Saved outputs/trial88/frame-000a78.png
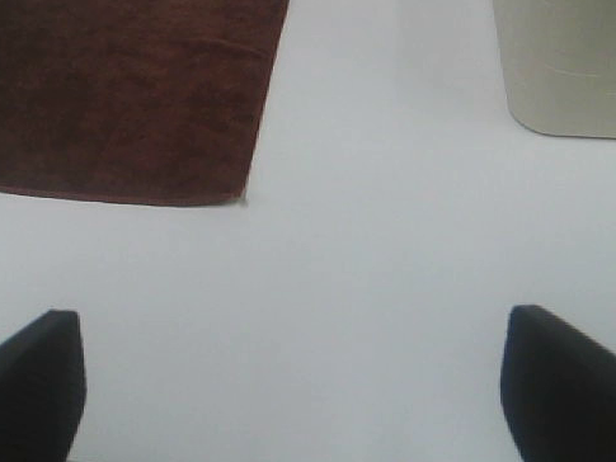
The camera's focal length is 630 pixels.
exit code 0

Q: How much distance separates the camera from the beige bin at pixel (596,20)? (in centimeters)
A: Somewhere near 38.2cm.
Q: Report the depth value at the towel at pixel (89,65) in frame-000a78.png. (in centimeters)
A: The camera is 51.8cm from the towel at pixel (89,65) in frame-000a78.png.
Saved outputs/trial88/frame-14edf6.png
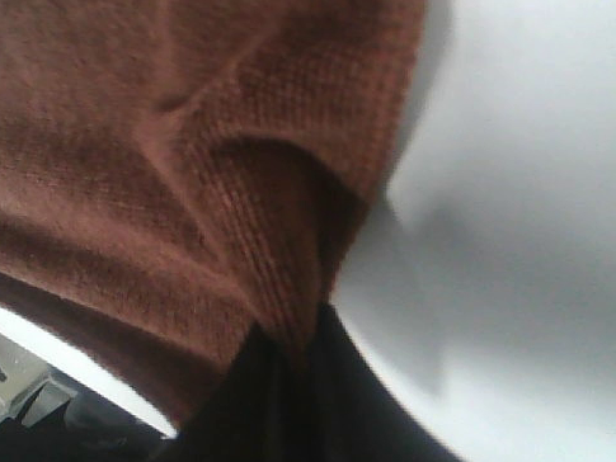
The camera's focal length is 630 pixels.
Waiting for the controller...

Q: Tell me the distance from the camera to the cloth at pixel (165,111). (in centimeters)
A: Its depth is about 13.8cm.
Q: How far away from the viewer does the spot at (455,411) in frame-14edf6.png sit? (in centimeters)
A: Approximately 15.0cm.
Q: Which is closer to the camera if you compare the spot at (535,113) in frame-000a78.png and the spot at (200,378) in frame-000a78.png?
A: That would be the spot at (200,378) in frame-000a78.png.
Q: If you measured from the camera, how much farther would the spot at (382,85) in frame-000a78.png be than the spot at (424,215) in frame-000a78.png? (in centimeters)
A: Roughly 7.4cm.
